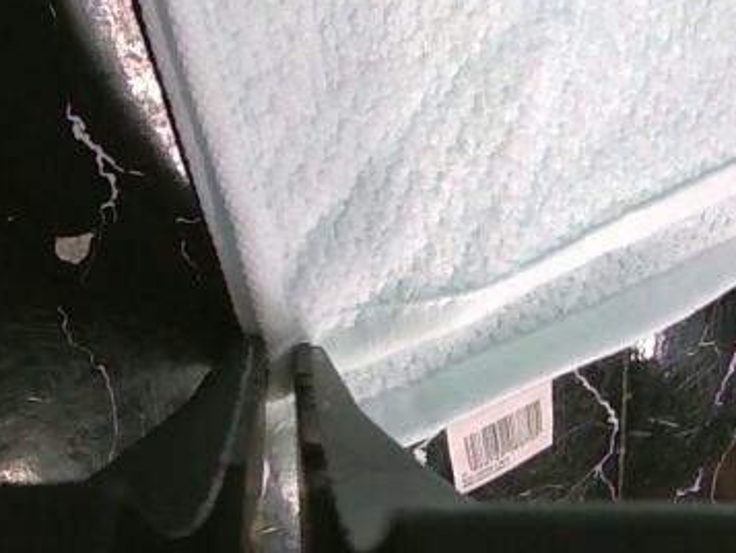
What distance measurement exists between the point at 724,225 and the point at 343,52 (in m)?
0.115

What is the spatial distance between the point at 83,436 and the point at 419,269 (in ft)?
0.229

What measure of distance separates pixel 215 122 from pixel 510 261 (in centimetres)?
7.2

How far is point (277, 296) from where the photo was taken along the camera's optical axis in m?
0.144

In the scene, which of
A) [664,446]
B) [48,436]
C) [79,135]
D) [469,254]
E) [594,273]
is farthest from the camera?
[664,446]

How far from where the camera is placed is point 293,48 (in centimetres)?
12.3

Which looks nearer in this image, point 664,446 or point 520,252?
point 520,252

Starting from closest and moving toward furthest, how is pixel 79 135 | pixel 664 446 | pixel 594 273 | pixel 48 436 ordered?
pixel 79 135, pixel 48 436, pixel 594 273, pixel 664 446

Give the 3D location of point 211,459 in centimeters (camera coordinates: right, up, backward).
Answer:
(-1.8, -2.0, -8.9)

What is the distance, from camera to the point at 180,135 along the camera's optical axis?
0.403ft

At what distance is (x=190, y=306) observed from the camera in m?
0.140

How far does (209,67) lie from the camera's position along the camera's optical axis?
0.381 ft

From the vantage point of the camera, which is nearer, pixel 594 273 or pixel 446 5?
pixel 446 5

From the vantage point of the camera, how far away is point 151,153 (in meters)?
0.122

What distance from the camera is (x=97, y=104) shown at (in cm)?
11.4

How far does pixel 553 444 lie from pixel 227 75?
0.141 m

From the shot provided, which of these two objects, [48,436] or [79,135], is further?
[48,436]

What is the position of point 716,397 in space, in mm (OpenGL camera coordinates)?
(101, -35, -246)

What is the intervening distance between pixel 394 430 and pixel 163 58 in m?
0.094

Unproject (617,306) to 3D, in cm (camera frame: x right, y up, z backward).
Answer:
(5.7, -0.7, -19.2)

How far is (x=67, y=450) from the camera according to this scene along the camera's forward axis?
142 mm

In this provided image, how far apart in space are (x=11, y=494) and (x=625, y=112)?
15.1 cm

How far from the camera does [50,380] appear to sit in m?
0.134
